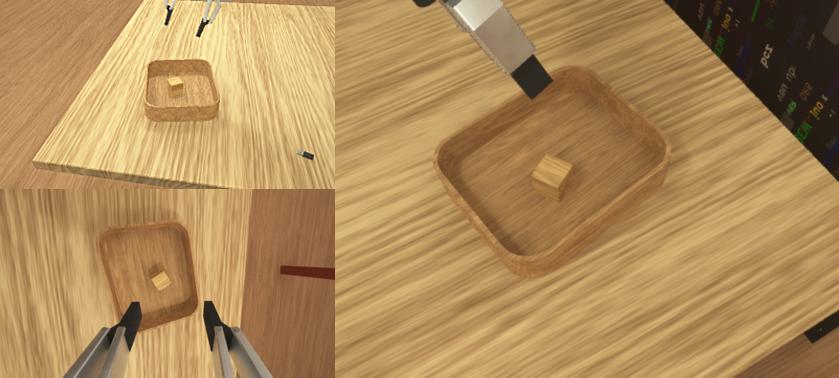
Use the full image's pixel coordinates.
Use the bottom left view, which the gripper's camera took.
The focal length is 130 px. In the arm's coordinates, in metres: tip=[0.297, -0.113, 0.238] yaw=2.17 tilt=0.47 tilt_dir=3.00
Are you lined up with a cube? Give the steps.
Cube: pixel (160, 279)
Going straight down, the gripper lands at: (152, 282)
Gap right in the picture ~ 0.014 m
Gap up in the picture ~ 0.011 m
Picture right, in the arm's axes = (cos(yaw), sin(yaw)) = (cos(2.17), sin(2.17)) = (-0.564, 0.826)
Picture up, in the arm's axes = (-sin(yaw), cos(yaw)) = (-0.826, -0.564)
Move = gap right * picture right + gap up * picture up = 0.014 * (-0.564, 0.826) + 0.011 * (-0.826, -0.564) = (-0.017, 0.005) m
New position = tip + move = (0.297, -0.113) + (-0.017, 0.005) = (0.280, -0.108) m
Length of the move = sqrt((-0.017)**2 + 0.005**2) = 0.018 m
Lined up (within 0.02 m)? 0.018 < 0.02, so yes
